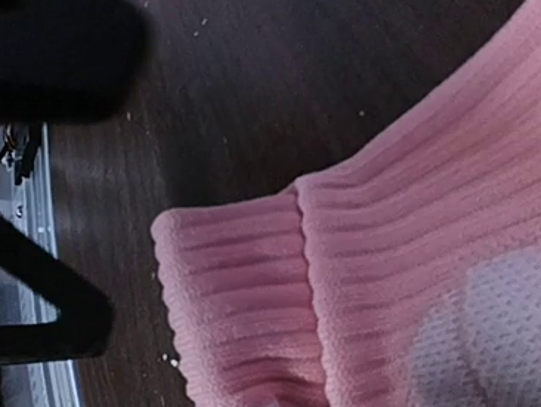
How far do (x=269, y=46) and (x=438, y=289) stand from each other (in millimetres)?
78

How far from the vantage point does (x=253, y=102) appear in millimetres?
128

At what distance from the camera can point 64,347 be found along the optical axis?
12.0 cm

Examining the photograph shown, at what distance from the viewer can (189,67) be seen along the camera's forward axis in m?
0.16

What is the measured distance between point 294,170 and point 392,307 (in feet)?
0.15

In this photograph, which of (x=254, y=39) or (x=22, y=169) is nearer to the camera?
(x=254, y=39)

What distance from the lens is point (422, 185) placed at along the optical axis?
7.8cm

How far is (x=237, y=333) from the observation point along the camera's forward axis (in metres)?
0.09

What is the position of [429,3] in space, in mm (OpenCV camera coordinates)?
(29, -37, 84)

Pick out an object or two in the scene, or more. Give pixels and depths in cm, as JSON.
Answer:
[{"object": "sock", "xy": [494, 194], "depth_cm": 6.7}]

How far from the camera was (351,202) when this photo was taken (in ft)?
0.29

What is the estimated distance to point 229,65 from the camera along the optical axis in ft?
0.45

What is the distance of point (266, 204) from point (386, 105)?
0.03 m

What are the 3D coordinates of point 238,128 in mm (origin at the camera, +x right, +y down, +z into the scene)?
(-8, -20, 133)

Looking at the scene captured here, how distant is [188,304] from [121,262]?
117mm

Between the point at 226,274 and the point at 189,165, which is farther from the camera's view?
the point at 189,165

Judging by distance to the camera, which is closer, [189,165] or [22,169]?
[189,165]

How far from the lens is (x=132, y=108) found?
19.8 centimetres
